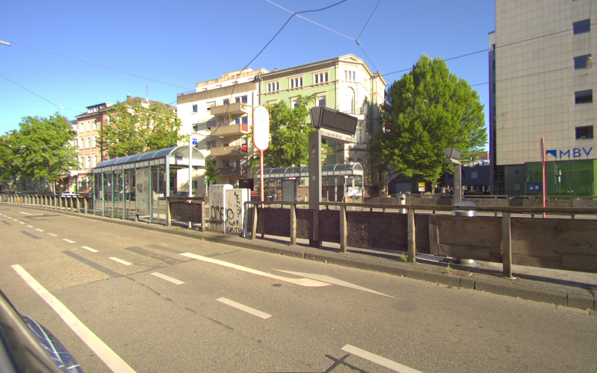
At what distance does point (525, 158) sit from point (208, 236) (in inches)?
1392

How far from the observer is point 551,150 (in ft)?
90.6

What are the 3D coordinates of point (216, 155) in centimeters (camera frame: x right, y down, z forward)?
(-1052, -397, 4210)

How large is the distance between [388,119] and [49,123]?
58665 mm

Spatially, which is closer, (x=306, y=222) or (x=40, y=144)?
(x=306, y=222)

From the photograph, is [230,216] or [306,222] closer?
[306,222]

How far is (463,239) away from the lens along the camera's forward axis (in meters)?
5.00

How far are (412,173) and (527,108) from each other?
561 inches

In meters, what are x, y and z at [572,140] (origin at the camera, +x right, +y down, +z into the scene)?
(26.72, -4.22, 29.70)

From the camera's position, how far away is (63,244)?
866 cm

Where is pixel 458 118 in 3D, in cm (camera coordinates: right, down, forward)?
(1515, -600, 2862)

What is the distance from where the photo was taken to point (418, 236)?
5.49 meters

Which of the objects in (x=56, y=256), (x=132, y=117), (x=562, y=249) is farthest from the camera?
(x=132, y=117)

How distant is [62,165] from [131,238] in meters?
57.9

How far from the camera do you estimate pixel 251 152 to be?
41.2 m

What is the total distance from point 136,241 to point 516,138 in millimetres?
37214

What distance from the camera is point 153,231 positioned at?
1098cm

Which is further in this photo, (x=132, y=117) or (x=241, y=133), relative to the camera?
(x=132, y=117)

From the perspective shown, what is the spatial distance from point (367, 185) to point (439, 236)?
3026 cm

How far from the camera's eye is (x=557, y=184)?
88.8 ft

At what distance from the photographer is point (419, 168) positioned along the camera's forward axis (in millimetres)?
32469

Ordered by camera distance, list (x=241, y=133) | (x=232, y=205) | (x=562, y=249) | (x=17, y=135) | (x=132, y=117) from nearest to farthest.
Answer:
(x=562, y=249) → (x=232, y=205) → (x=241, y=133) → (x=132, y=117) → (x=17, y=135)

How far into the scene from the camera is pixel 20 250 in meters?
7.83
